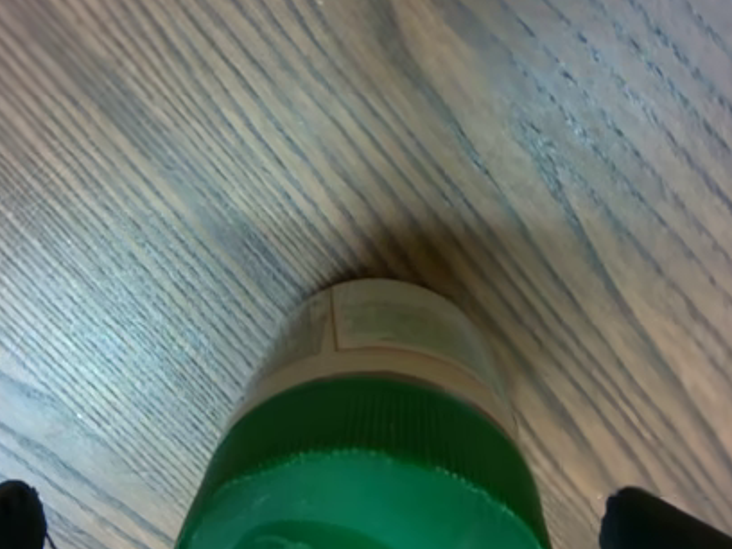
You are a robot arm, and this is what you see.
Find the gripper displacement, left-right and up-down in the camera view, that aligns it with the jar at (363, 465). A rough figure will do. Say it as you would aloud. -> Five millimetres right, fifteen millimetres up.
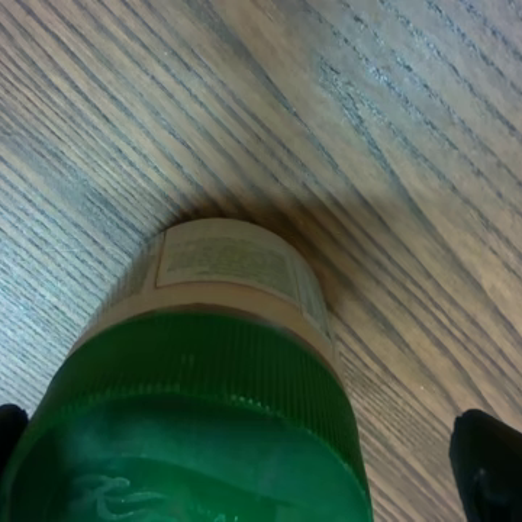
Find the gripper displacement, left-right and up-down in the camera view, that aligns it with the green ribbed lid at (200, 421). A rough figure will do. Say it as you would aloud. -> Seven millimetres left, eighteen millimetres up.
